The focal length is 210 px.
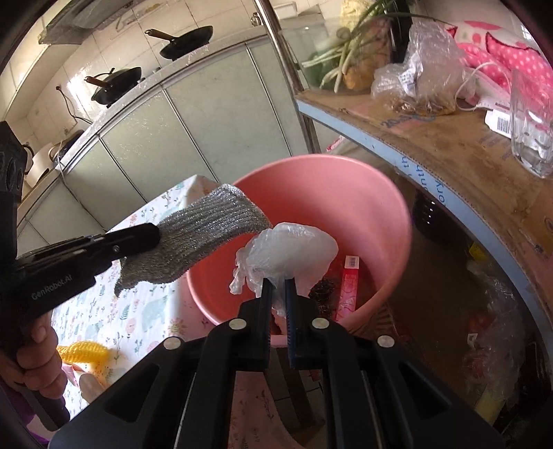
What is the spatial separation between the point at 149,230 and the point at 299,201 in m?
0.21

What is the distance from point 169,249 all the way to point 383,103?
326 millimetres

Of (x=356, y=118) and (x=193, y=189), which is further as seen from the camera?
(x=193, y=189)

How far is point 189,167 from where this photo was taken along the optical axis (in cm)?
94.8

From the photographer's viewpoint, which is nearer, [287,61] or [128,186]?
[287,61]

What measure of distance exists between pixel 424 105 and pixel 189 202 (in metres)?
0.35

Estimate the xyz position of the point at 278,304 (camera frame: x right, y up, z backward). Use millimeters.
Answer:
(1, -43, -116)

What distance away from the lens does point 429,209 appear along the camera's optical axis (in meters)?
0.46

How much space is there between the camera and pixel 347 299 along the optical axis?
272 millimetres

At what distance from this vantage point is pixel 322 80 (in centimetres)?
31.9

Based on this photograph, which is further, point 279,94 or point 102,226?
point 102,226

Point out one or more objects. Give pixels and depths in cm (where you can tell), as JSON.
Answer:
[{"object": "open pink bucket", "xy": [346, 186], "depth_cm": 25.2}, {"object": "crumpled clear plastic bag", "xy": [290, 248]}]

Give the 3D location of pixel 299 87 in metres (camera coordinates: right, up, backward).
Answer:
(0.052, 0.337, -0.424)

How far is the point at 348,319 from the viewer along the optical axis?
4.75 inches

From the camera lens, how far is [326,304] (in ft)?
1.00

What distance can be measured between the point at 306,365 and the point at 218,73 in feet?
3.21

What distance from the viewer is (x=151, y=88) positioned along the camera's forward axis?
0.64m

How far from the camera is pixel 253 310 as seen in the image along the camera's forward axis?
3.51 inches
